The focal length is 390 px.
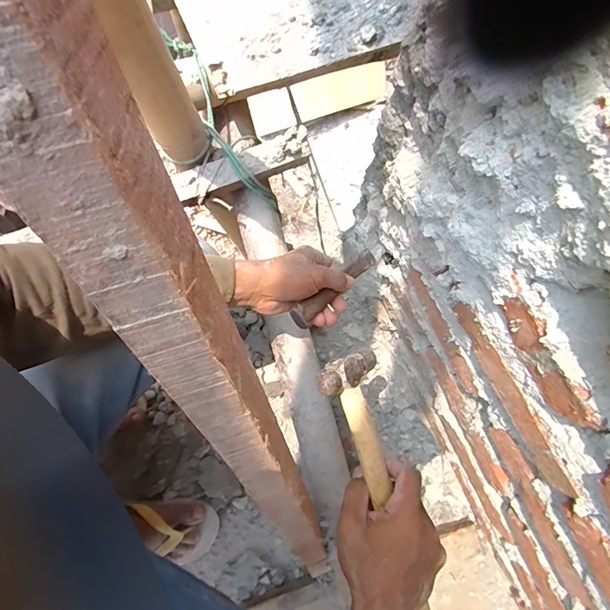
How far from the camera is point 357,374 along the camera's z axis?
38.0 centimetres

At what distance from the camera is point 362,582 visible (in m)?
0.332

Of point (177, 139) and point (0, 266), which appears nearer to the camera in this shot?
point (0, 266)

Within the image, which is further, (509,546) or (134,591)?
(509,546)

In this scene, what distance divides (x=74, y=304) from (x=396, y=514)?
330 millimetres

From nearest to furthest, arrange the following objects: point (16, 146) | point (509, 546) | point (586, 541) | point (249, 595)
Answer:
point (16, 146) → point (586, 541) → point (509, 546) → point (249, 595)

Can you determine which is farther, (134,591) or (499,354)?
(134,591)

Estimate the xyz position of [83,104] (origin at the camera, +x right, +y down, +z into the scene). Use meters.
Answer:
(-0.053, -0.048, 0.090)

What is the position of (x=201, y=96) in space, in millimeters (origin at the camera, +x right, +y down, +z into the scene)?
(-139, -280, 510)

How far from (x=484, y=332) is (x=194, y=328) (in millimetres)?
270

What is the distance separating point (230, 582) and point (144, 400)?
1.081ft

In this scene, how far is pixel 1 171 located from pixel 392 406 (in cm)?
67.6

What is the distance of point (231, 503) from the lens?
0.661 meters

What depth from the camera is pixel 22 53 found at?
78 mm

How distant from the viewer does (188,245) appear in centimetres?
16.1

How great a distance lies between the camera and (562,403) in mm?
276

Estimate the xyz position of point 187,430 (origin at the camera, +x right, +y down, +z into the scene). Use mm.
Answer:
(-206, 220, 679)

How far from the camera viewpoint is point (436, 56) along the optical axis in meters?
0.257

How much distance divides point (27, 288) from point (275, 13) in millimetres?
460

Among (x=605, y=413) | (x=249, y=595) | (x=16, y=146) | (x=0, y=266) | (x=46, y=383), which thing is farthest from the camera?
(x=249, y=595)

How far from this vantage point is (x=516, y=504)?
460mm

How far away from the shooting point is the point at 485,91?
21.7 cm

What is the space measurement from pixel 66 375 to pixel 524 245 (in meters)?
0.429
